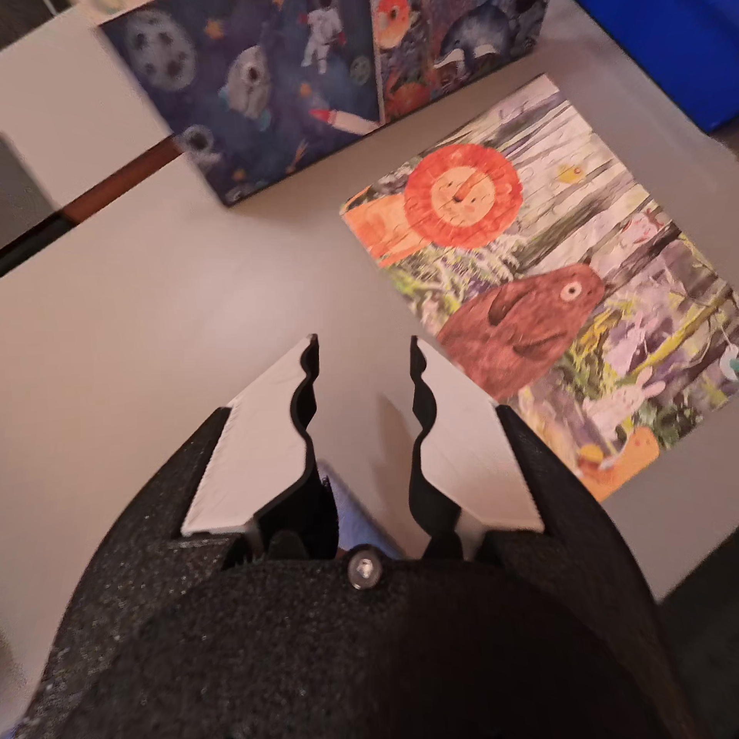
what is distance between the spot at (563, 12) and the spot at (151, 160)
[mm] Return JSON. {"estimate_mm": 381}
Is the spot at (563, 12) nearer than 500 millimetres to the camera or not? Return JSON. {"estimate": true}
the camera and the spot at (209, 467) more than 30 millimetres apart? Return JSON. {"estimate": true}
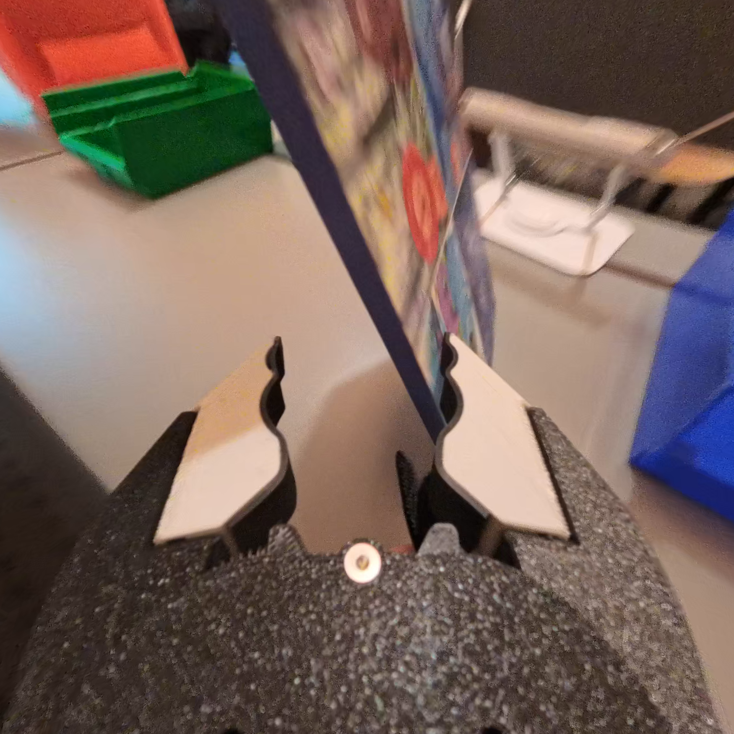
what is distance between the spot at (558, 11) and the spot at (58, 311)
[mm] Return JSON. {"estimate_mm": 566}
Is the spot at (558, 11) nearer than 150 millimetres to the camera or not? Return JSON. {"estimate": false}
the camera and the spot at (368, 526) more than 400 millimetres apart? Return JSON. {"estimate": false}
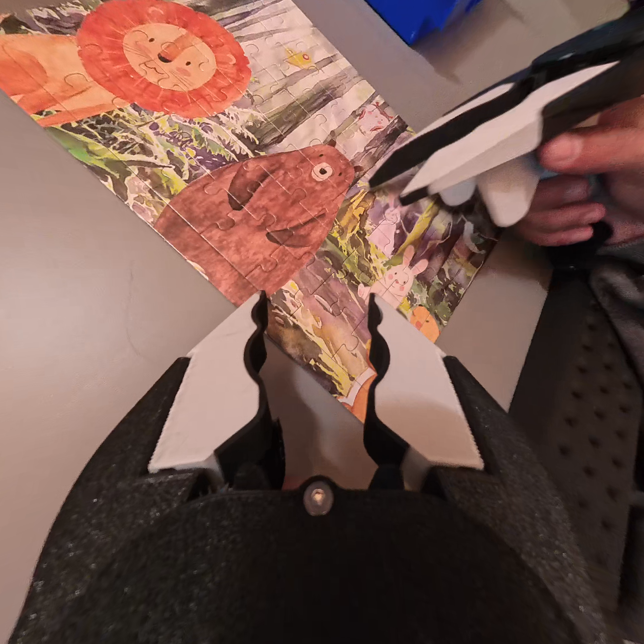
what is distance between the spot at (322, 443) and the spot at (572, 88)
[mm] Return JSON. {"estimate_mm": 204}
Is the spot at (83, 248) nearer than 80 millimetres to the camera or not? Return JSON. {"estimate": false}
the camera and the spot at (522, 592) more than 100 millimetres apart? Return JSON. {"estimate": false}
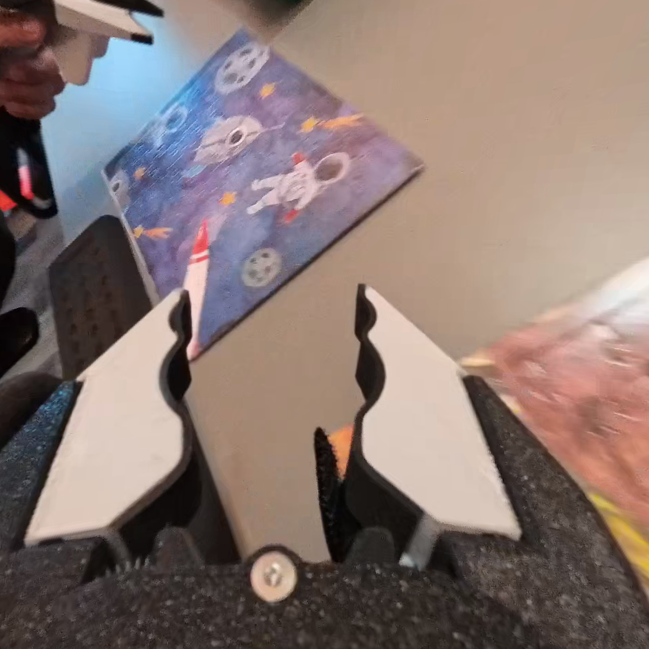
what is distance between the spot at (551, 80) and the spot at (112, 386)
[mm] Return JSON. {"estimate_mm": 300}
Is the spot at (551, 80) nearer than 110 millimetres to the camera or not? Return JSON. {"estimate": false}
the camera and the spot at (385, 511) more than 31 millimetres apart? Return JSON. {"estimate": true}
